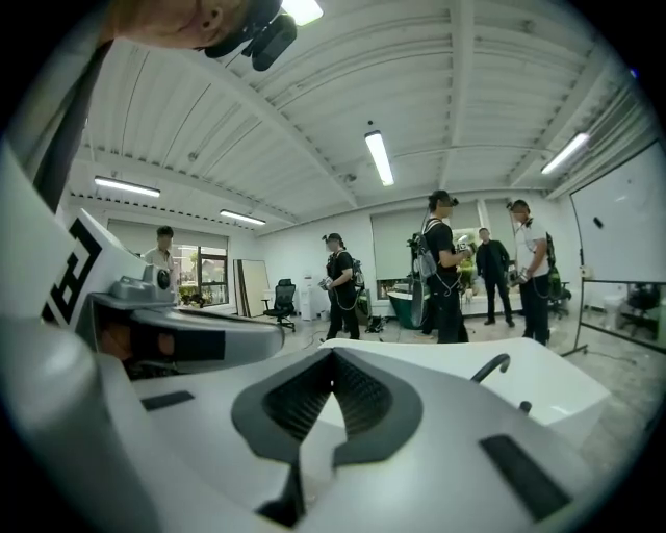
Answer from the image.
(1) Find the real distance, not the image one, between the spot at pixel <303, 186> and the spot at pixel <380, 345>.
Solution: 9.8 ft
(2) distance from camera to the spot at pixel <380, 345>?
Solution: 3.3 ft
(3) Does the spot at pixel <274, 171> lie beyond 4 ft of the camera?
Solution: Yes
(4) How far apart are the spot at pixel <423, 213> and the spot at pixel <274, 171> in real space, point to point?
Solution: 10.6 ft
